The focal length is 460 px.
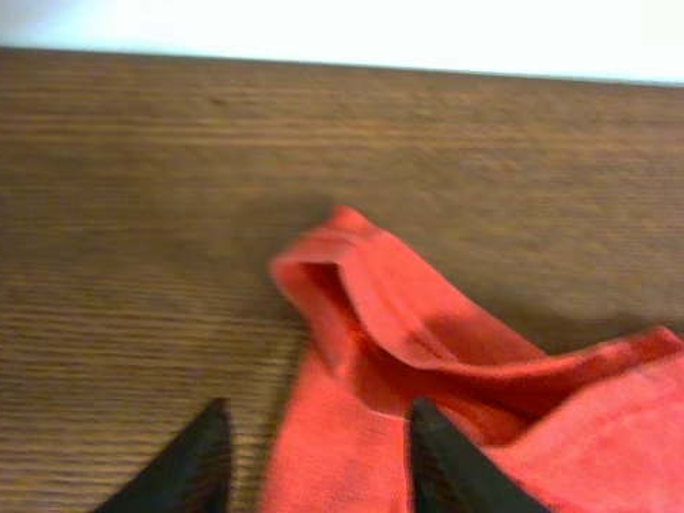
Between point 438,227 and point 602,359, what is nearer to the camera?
point 602,359

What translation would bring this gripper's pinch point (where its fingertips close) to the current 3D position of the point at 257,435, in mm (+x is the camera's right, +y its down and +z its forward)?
(-19, 15, 32)

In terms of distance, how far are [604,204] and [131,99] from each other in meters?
0.16

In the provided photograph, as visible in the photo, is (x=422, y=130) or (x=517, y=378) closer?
(x=517, y=378)

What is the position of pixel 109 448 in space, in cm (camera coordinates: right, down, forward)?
(-6.3, 5.2, 12.2)

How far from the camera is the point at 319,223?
141 mm

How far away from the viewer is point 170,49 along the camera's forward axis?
0.15m

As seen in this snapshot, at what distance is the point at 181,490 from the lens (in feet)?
0.20

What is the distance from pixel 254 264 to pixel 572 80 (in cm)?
12.5

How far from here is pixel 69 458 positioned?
4.72 inches

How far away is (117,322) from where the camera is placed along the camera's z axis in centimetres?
12.9

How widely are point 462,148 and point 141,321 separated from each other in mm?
112

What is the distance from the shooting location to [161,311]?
13.1 centimetres

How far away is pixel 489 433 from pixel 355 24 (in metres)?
0.12

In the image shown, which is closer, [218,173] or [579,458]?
[579,458]

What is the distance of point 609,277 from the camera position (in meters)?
0.15

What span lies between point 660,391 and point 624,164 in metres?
0.08

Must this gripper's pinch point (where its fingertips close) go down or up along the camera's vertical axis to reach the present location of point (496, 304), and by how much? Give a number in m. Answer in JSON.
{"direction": "up", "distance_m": 0.020}

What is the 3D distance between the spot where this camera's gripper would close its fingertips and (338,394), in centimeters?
2.8

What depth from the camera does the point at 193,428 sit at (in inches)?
3.03

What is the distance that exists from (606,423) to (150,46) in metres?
0.17

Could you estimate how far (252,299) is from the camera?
0.13m

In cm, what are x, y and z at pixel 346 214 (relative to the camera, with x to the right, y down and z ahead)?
(0.1, -1.3, 13.9)

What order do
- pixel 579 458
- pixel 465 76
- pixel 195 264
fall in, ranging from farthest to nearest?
pixel 465 76 > pixel 195 264 > pixel 579 458

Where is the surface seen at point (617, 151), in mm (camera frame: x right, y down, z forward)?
(92, -35, 158)

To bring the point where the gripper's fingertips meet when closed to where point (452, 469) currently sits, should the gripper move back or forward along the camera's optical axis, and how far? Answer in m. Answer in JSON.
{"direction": "back", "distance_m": 0.030}

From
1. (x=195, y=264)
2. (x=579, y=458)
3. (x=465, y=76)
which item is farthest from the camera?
(x=465, y=76)
